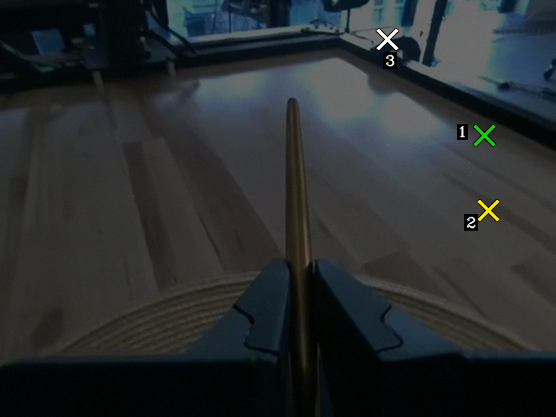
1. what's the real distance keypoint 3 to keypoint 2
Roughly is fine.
15 inches
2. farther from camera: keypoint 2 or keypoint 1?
Keypoint 1
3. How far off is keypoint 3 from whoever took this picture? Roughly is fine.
24 inches
